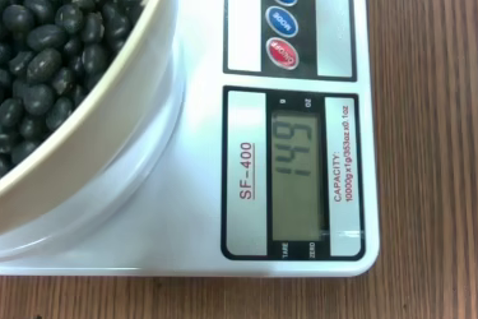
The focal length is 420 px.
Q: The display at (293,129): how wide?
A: 0.8 in.
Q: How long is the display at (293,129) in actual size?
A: 2.0 in.
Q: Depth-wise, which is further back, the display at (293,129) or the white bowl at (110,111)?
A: The display.
